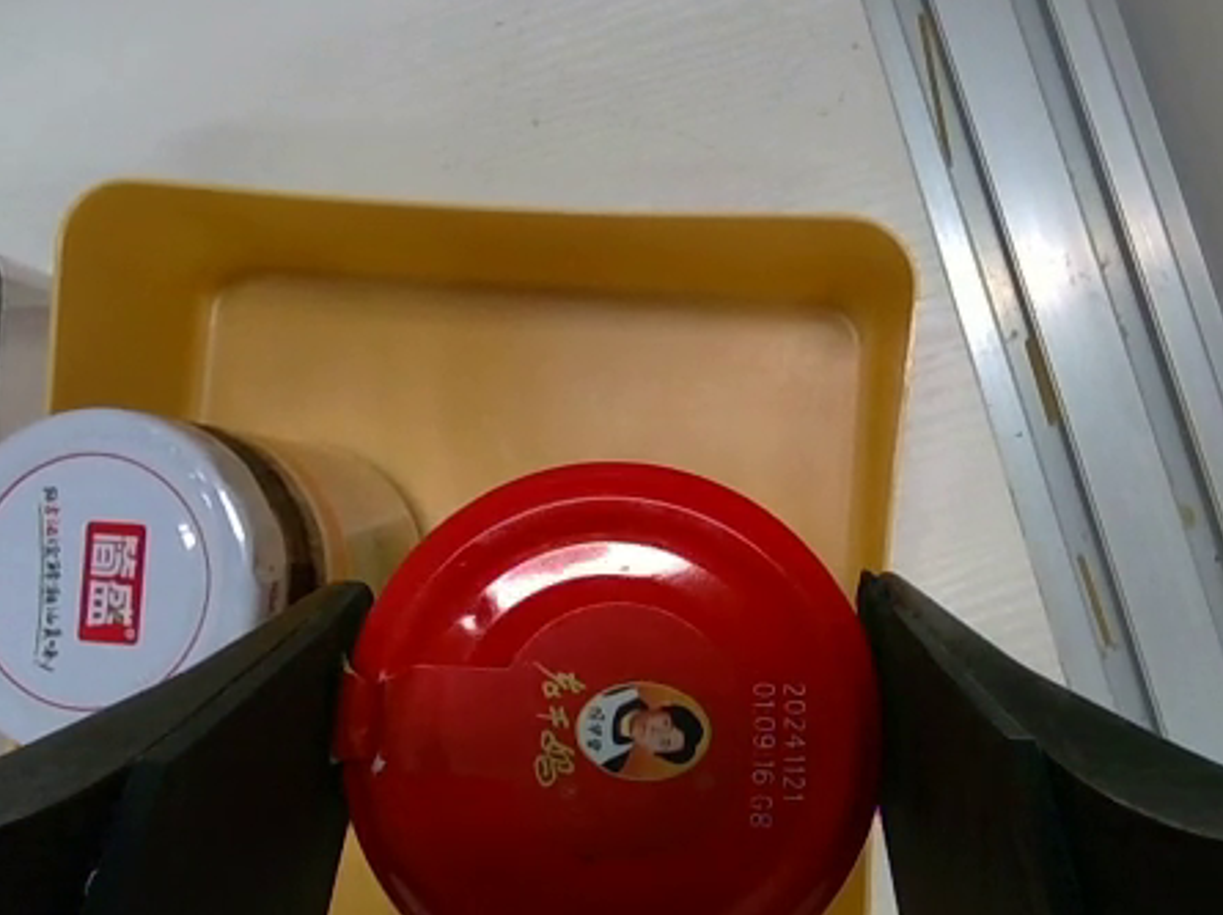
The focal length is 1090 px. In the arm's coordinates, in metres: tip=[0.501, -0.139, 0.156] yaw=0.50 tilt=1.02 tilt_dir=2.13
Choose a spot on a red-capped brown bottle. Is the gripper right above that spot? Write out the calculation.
Red-capped brown bottle: pixel (608, 735)
Spot straight below the gripper: (618, 601)
Gap right in the picture ≈ 0.003 m
Gap up in the picture ≈ -0.015 m
Picture right, in the arm's axes = (cos(yaw), sin(yaw)) = (cos(0.50), sin(0.50)) = (0.878, 0.479)
Picture up, in the arm's axes = (-sin(yaw), cos(yaw)) = (-0.479, 0.878)
Move = gap right × picture right + gap up × picture up = 0.003 × (0.878, 0.479) + (-0.015) × (-0.479, 0.878) = (0.010, -0.012) m
Goal = tip + move = (0.501, -0.139) + (0.010, -0.012) = (0.511, -0.151) m
Length of the move = √(0.010² + (-0.012)²) = 0.016 m
Lined up (within 0.02 m)? 0.016 < 0.02, so yes
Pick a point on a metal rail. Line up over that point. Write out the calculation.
Metal rail: pixel (1067, 289)
Spot straight below the gripper: (618, 601)
Gap right in the picture ≈ 0.100 m
Gap up in the picture ≈ 0.080 m
Picture right, in the arm's axes = (cos(yaw), sin(yaw)) = (cos(0.50), sin(0.50)) = (0.878, 0.479)
Picture up, in the arm's axes = (-sin(yaw), cos(yaw)) = (-0.479, 0.878)
Move = gap right × picture right + gap up × picture up = 0.100 × (0.878, 0.479) + 0.080 × (-0.479, 0.878) = (0.049, 0.118) m
Goal = tip + move = (0.501, -0.139) + (0.049, 0.118) = (0.550, -0.021) m
Length of the move = √(0.049² + 0.118²) = 0.128 m
Lined up before moving (within 0.02 m)? 0.128 ≥ 0.02, so no
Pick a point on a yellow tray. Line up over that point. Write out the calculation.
Yellow tray: pixel (487, 234)
Spot straight below the gripper: (618, 601)
Gap right in the picture ≈ -0.039 m
Gap up in the picture ≈ 0.083 m
Picture right, in the arm's axes = (cos(yaw), sin(yaw)) = (cos(0.50), sin(0.50)) = (0.878, 0.479)
Picture up, in the arm's axes = (-sin(yaw), cos(yaw)) = (-0.479, 0.878)
Move = gap right × picture right + gap up × picture up = -0.039 × (0.878, 0.479) + 0.083 × (-0.479, 0.878) = (-0.074, 0.054) m
Goal = tip + move = (0.501, -0.139) + (-0.074, 0.054) = (0.427, -0.085) m
Length of the move = √((-0.074)² + 0.054²) = 0.092 m
Lined up before moving (within 0.02 m)? 0.092 ≥ 0.02, so no
